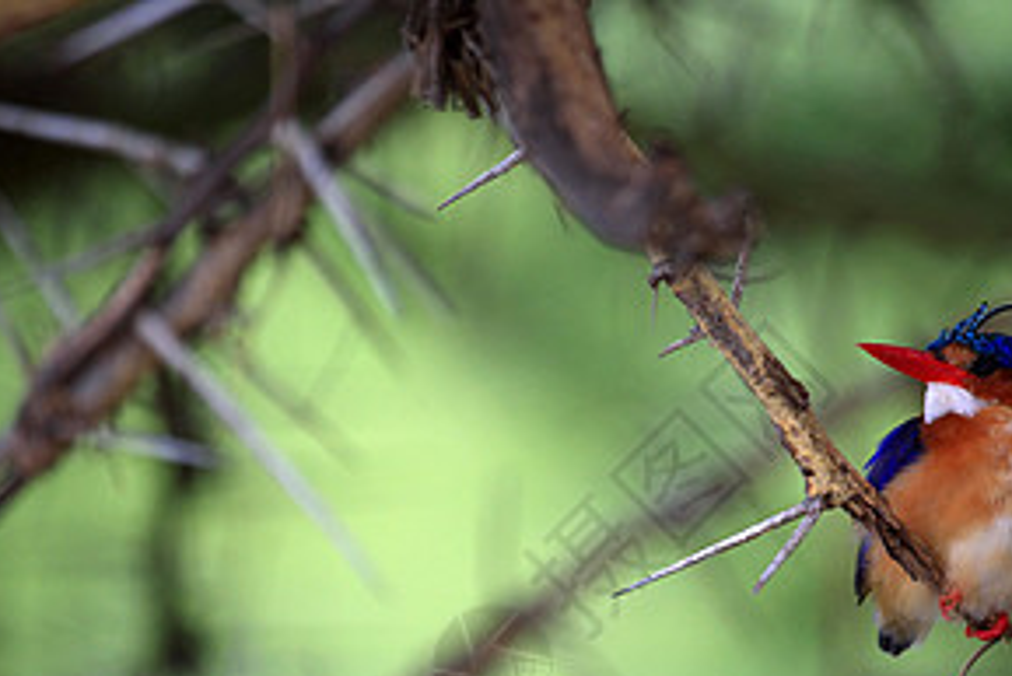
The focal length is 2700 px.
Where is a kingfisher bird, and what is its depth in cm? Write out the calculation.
Pixel: (975, 481)
Edges: (922, 639), (1006, 306)
Apparent size = √((1006 - 922)² + (639 - 306)²) = 343 px
Physical size ≈ 9.3 cm
Depth = focal length × physical size / apparent size = 2700 × 9.3 / 343 = 73.2 cm
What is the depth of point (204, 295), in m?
0.934
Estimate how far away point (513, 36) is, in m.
0.557
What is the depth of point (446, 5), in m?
0.579
